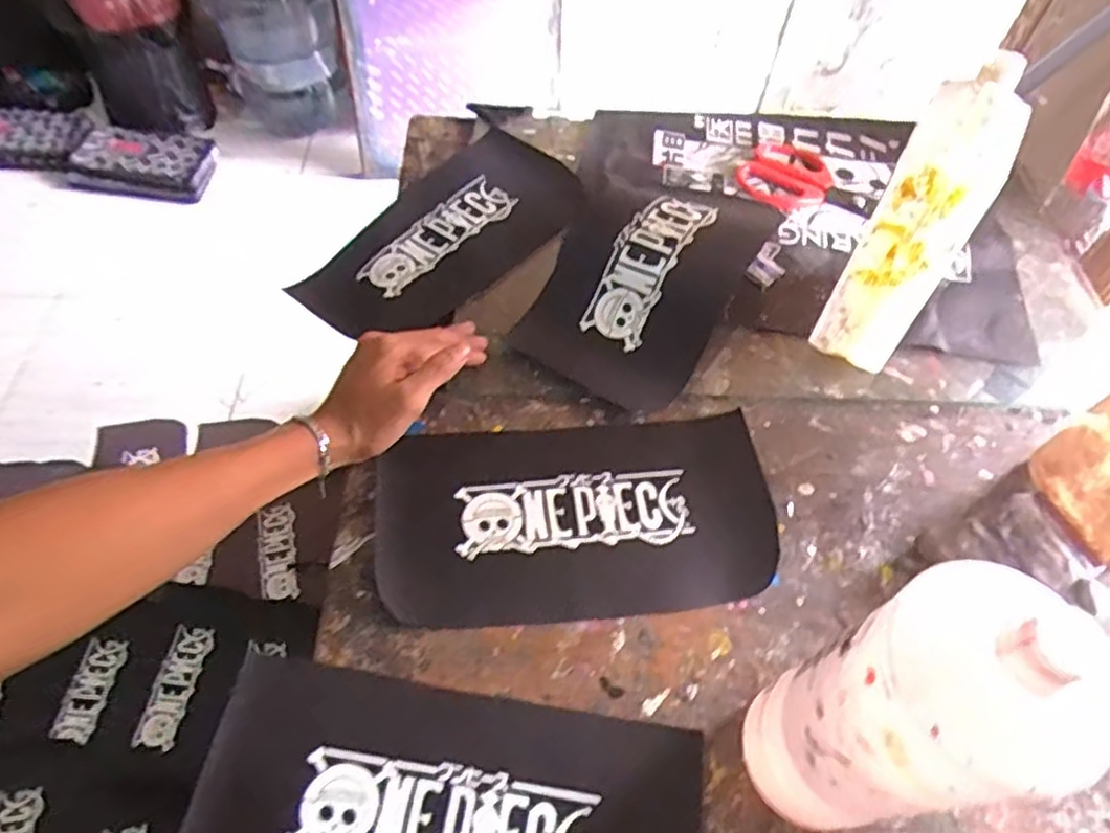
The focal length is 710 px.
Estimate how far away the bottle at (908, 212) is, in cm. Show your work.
Endpoints: (1011, 50), (853, 366)
Physical size ≈ 26.0 cm
Size in pixels = √((1011 - 853)² + (366 - 50)²) = 353 px
Distance = focal length × physical size / size in pixels = 710 × 26.0 / 353 = 52.3 cm
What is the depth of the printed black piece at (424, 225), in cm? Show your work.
Endpoints: (333, 328), (552, 156)
Physical size ≈ 26.3 cm
Size in pixels = √((552 - 333)² + (328 - 156)²) = 278 px
Distance = focal length × physical size / size in pixels = 710 × 26.3 / 278 = 67.2 cm
